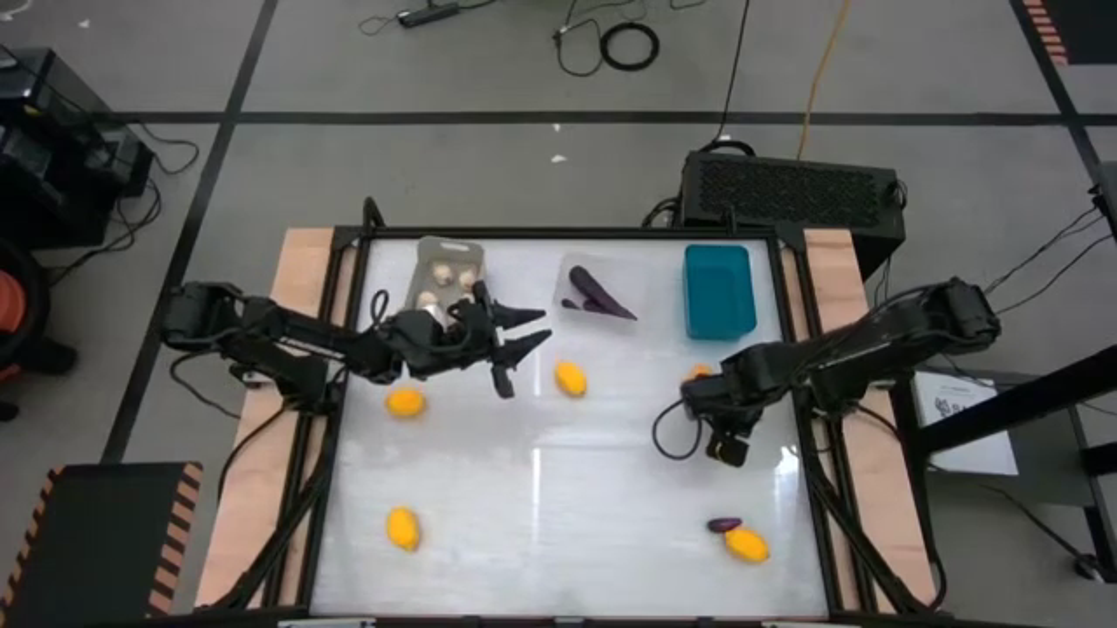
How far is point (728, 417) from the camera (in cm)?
90.5
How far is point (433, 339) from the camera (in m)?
0.758
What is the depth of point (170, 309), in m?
0.679
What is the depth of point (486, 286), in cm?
84.0
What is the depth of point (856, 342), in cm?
69.4
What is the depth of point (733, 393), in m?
0.784
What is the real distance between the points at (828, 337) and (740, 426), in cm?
25.2
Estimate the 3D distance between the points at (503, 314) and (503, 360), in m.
0.073
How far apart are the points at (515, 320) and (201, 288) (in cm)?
41.3
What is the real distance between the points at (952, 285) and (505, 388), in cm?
58.9
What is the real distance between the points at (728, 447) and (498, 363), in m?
0.391
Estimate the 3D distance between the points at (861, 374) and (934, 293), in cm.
17.6
